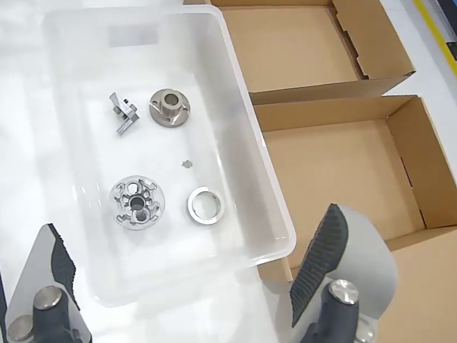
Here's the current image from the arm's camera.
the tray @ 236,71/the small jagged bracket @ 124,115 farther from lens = small jagged bracket
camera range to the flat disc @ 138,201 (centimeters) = 28.3
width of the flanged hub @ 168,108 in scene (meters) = 0.055
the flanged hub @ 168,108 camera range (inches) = 13.6
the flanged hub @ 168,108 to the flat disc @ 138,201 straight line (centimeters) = 13.7
